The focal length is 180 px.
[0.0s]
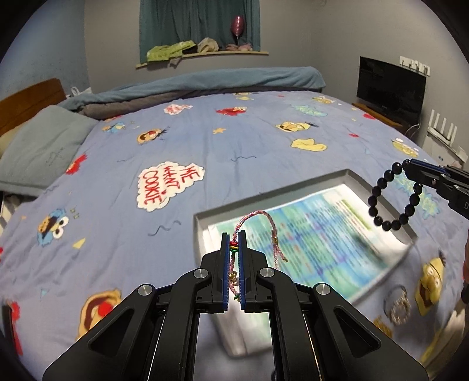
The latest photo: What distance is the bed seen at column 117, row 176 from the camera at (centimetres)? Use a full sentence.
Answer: The picture puts the bed seen at column 117, row 176 at a depth of 38.5 centimetres.
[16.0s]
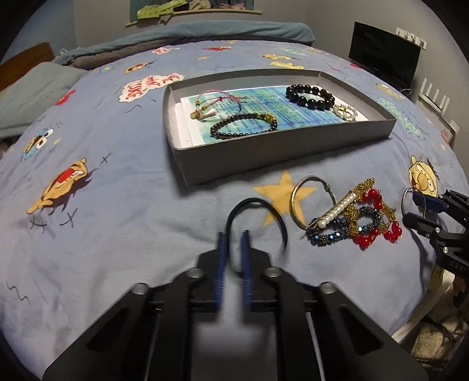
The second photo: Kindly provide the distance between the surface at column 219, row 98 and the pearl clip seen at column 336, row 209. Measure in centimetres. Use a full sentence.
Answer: Measured in 3D, the distance from the surface at column 219, row 98 to the pearl clip seen at column 336, row 209 is 22.2 centimetres.
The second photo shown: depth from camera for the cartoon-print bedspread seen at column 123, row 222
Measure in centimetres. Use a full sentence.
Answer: The cartoon-print bedspread seen at column 123, row 222 appears at a camera distance of 11.9 centimetres.
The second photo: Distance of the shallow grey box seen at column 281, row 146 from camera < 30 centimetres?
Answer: Yes.
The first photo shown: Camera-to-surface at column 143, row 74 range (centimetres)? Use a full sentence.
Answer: The estimated depth of the surface at column 143, row 74 from the camera is 157.0 centimetres.
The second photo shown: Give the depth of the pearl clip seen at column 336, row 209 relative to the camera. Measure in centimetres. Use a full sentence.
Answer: The pearl clip seen at column 336, row 209 is at a depth of 13.2 centimetres.
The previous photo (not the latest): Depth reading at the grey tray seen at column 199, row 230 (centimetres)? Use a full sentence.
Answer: In camera coordinates, the grey tray seen at column 199, row 230 has a depth of 24.7 centimetres.
